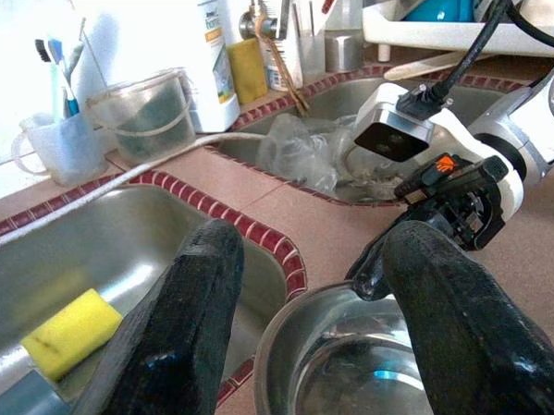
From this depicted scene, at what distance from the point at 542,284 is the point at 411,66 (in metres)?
0.509

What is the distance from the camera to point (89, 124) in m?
0.450

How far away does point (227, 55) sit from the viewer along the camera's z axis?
589 millimetres

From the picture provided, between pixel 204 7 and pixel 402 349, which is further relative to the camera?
pixel 204 7

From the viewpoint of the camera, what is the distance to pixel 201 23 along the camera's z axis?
1.522 ft

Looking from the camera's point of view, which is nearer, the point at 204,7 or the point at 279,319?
the point at 279,319

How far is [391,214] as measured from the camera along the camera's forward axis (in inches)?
12.93

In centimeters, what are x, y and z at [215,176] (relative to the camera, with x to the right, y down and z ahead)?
(-7.2, -3.5, 43.3)

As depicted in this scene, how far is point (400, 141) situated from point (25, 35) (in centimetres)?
44.6

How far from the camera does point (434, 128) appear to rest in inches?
8.80

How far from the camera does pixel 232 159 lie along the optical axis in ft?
1.524

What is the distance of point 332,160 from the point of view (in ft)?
2.127

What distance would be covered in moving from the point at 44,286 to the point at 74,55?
0.263m

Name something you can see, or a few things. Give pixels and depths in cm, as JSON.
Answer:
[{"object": "bowl", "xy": [339, 381], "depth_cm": 20.5}]

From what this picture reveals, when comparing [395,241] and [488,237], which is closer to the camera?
[395,241]

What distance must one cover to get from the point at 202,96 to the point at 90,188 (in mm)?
188

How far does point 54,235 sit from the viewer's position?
1.391 ft

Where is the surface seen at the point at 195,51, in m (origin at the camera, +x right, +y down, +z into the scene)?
(-0.105, -0.202, 0.482)
